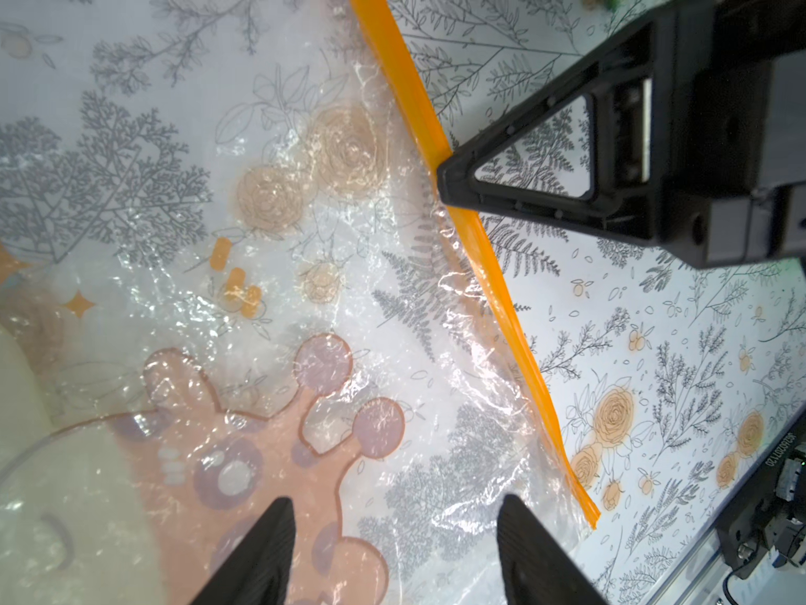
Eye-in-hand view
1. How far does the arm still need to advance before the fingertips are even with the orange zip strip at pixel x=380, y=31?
133 millimeters
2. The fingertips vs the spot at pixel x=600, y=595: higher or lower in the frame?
higher
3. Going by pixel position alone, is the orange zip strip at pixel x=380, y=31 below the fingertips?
no
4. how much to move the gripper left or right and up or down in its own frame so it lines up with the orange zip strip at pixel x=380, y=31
left by 5 millimeters, up by 122 millimeters
